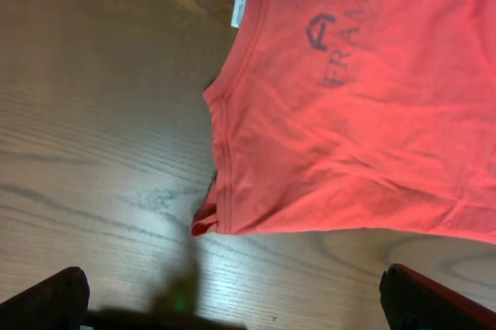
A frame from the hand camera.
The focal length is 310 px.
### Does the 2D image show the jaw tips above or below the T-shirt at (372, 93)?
Below.

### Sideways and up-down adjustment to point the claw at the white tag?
Right 0.3 centimetres, up 7.7 centimetres.

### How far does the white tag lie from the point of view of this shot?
Approximately 32.1 centimetres.

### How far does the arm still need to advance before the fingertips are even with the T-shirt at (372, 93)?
Approximately 28.1 centimetres.

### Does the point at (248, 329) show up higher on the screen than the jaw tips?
No.

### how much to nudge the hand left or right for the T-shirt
Right 15.4 centimetres.

